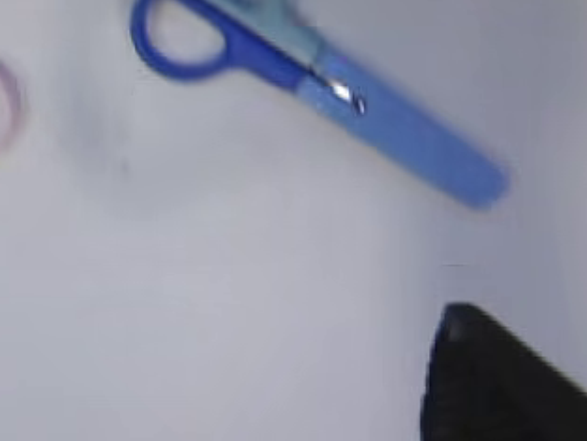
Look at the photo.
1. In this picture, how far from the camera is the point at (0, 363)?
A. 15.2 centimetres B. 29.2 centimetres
B
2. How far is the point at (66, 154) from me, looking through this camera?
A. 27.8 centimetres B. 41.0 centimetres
A
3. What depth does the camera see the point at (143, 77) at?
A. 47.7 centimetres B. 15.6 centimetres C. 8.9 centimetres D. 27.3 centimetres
D
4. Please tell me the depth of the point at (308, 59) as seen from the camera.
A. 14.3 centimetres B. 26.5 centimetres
B
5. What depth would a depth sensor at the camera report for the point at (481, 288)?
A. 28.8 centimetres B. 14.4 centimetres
A
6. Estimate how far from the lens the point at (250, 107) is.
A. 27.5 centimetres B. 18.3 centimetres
A
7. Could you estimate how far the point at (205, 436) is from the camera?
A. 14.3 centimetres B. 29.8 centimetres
B
